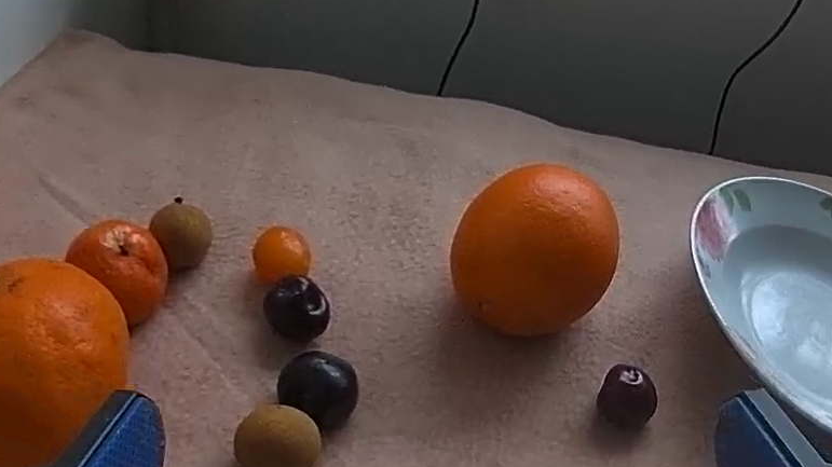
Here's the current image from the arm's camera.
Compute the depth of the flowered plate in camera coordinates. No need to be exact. 31 centimetres
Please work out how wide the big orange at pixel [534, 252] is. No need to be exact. 6 centimetres
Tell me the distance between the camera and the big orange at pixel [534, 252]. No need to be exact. 24 centimetres
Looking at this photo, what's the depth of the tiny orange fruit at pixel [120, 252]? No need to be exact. 23 centimetres
